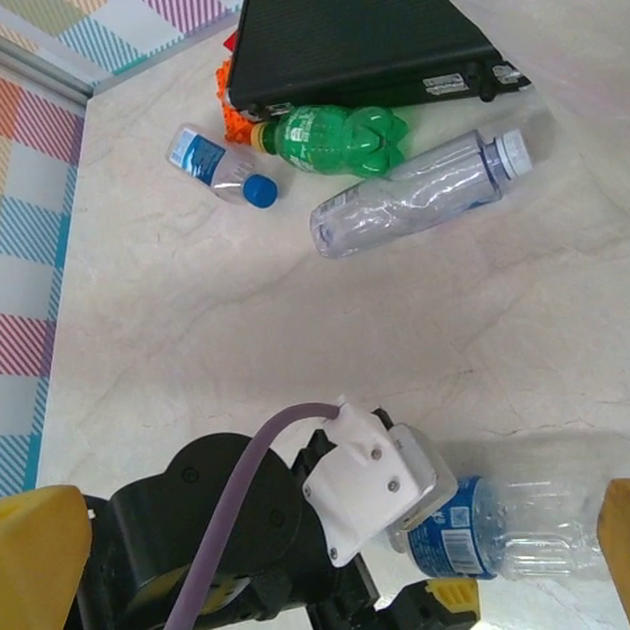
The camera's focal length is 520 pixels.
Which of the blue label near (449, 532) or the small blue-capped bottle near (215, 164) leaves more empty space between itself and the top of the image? The blue label.
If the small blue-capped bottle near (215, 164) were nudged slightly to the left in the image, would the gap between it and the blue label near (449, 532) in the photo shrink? No.
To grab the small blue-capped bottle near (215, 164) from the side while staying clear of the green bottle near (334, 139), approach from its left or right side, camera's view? Left.
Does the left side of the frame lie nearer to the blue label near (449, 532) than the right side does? No.
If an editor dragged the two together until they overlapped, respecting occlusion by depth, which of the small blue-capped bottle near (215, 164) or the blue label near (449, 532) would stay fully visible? The blue label.
